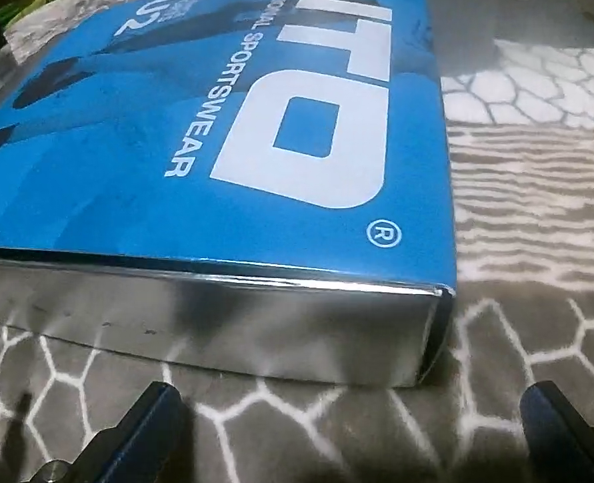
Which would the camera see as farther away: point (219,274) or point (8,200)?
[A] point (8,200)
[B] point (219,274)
A
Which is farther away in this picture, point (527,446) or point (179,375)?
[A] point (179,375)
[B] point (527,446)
A
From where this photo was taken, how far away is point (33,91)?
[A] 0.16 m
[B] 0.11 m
A
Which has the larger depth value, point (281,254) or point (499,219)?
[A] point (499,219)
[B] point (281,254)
A
